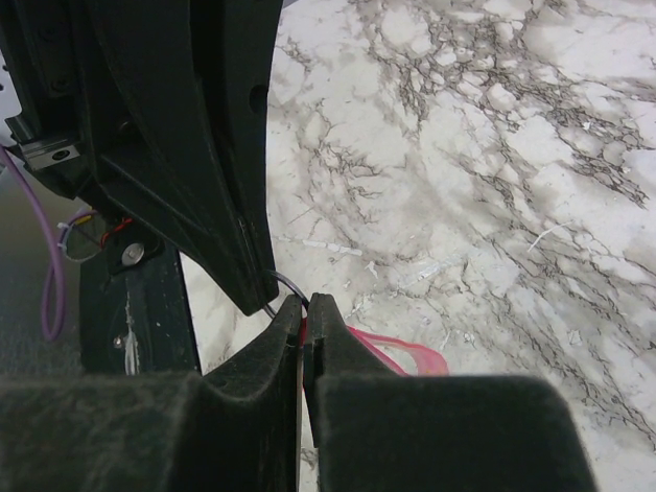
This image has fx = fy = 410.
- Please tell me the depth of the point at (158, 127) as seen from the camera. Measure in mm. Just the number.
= 110
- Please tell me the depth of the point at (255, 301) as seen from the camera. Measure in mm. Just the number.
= 158
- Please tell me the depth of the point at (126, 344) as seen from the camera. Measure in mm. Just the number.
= 402
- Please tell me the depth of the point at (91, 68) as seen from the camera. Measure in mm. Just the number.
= 107
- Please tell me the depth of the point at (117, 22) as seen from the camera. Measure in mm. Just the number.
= 87
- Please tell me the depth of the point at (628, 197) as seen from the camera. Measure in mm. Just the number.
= 311
